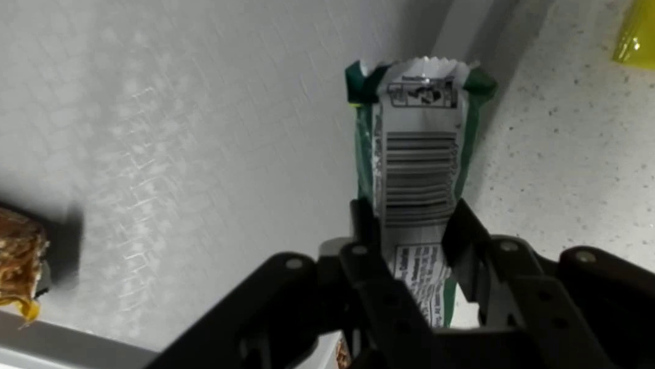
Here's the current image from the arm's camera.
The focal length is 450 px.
Relative to the camera, point x=568, y=60 sits at a depth of 9 inches.
Of point x=400, y=234 and point x=155, y=249, the lower depth value goes to point x=400, y=234.
The distance from the camera to point x=27, y=0 is 8 inches.
The estimated depth of point x=133, y=262 from the camera is 9 inches.
